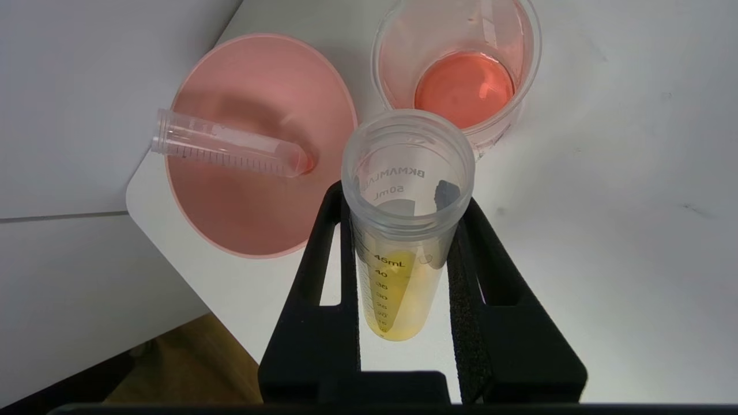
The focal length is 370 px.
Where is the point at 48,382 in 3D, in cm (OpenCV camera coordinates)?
(-47.3, 26.5, 55.1)

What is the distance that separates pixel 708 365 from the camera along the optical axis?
0.240 m

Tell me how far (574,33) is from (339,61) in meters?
0.174

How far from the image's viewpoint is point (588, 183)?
0.841 ft

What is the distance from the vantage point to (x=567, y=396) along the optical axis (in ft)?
0.209

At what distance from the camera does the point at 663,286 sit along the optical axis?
24.5 cm

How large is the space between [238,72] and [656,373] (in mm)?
362

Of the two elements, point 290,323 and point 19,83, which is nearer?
point 290,323

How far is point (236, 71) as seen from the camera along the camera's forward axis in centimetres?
27.4

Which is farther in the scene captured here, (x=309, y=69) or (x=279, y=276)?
(x=279, y=276)

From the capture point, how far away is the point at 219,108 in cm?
29.2

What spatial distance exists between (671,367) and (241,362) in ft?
4.230

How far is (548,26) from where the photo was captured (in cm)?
25.9

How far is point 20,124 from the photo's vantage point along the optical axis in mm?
260

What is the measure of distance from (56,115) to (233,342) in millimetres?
1171

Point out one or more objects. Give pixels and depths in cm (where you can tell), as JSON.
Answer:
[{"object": "tube", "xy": [398, 277], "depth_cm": 11.6}, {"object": "bowl", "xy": [253, 224], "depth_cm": 29.0}, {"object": "beaker", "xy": [521, 97]}]

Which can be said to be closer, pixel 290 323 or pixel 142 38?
pixel 290 323

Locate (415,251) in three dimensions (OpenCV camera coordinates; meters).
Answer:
(0.014, 0.013, 0.103)
